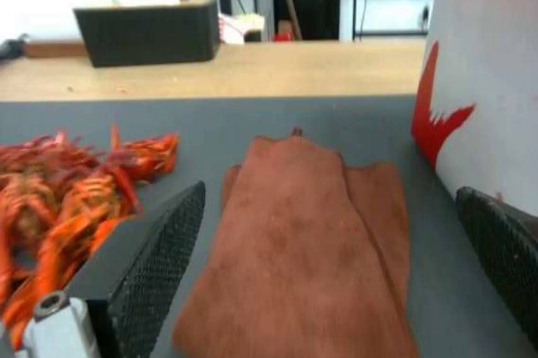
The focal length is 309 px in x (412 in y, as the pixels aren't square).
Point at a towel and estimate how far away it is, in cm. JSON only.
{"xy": [309, 255], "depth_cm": 21.6}
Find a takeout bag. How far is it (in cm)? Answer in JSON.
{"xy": [523, 97], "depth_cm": 18.7}
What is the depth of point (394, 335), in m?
0.170
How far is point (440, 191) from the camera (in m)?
0.297
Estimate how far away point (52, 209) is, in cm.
24.9
